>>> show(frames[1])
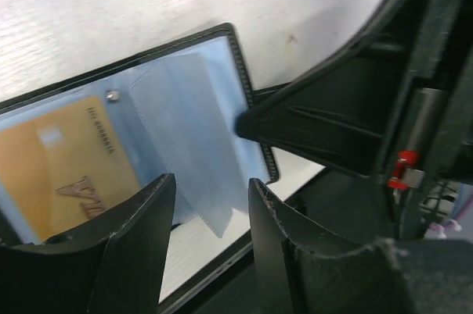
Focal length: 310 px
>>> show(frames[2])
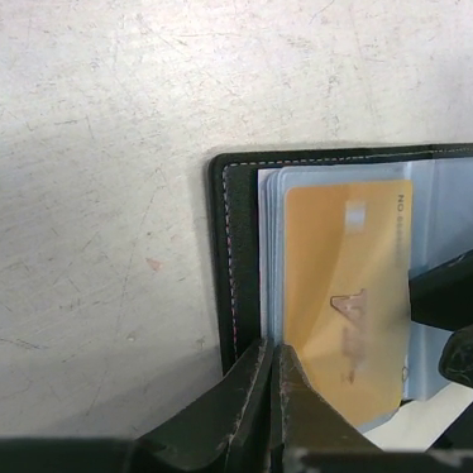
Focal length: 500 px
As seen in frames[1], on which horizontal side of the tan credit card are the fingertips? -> Right.
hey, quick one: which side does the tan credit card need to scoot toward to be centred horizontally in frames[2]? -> Left.
